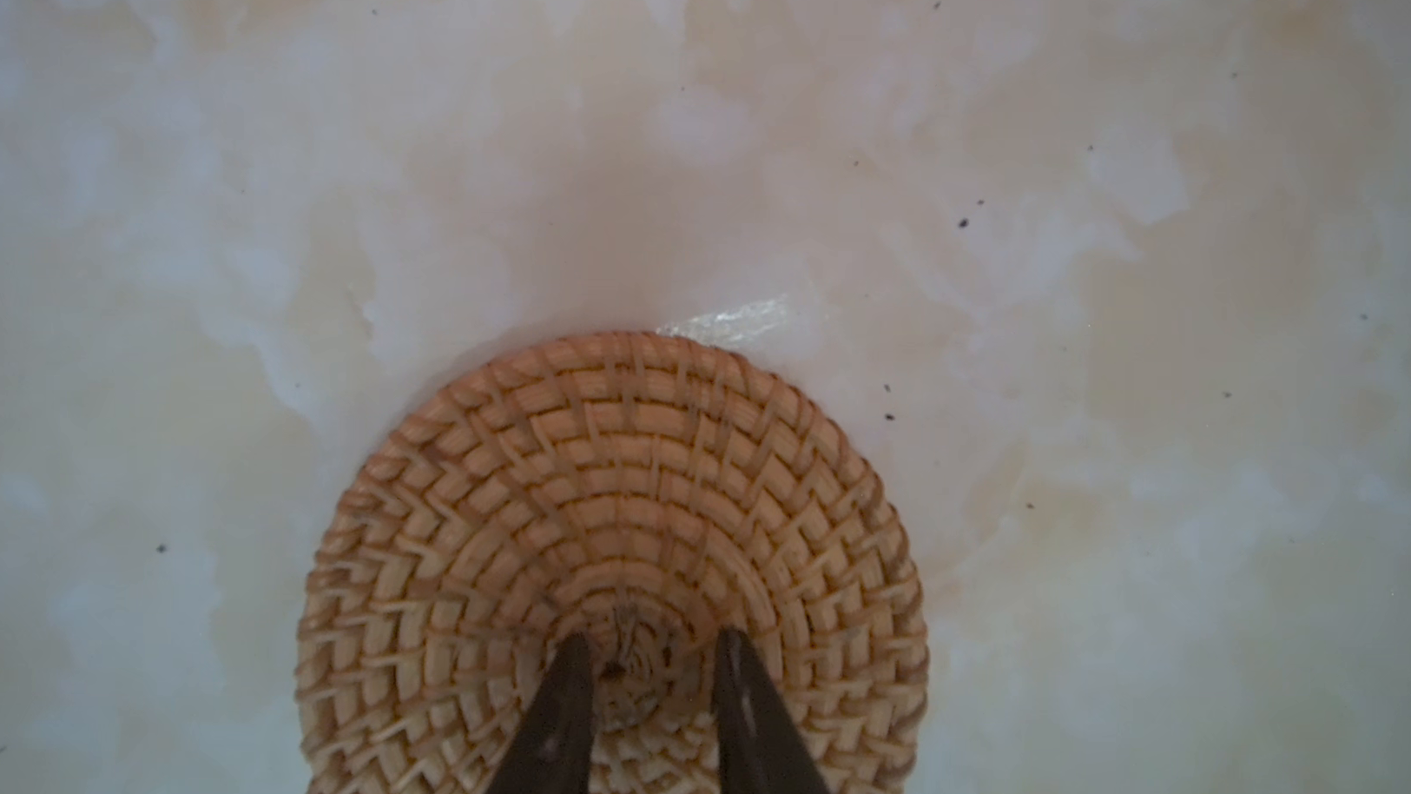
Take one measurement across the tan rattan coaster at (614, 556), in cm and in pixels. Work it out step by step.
Physical size ≈ 10.5 cm
Edges: (306, 604), (921, 604)
Size in pixels = 921 − 306 = 615 px
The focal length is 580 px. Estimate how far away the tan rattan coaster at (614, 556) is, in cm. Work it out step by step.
Distance from the camera = focal length × physical size / size in pixels = 580 × 10.5 / 615 = 9.9 cm
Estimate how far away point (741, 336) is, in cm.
10.2
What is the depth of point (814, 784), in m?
0.063
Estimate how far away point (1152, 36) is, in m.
0.107
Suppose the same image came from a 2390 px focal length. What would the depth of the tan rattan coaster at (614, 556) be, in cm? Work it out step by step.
Distance from the camera = focal length × physical size / size in pixels = 2390 × 10.5 / 615 = 40.8 cm
